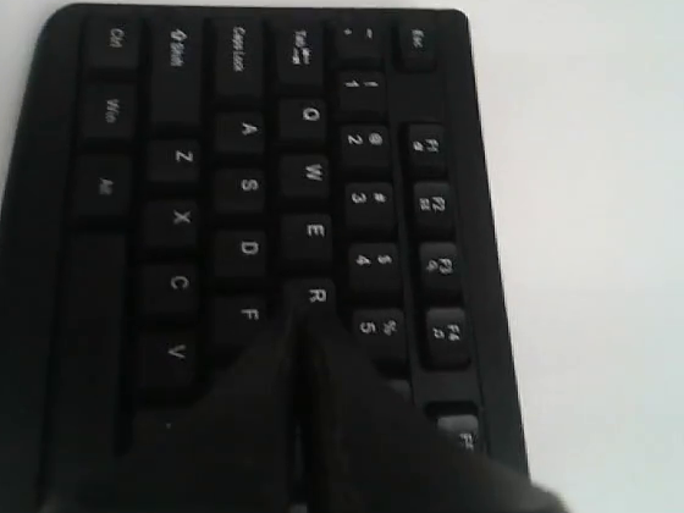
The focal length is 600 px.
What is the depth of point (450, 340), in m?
0.166
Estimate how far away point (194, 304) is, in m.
0.163
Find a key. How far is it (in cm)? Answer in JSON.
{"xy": [237, 37], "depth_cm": 19.0}
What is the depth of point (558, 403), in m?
0.187
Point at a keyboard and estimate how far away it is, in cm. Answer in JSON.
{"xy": [221, 165], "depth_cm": 17.8}
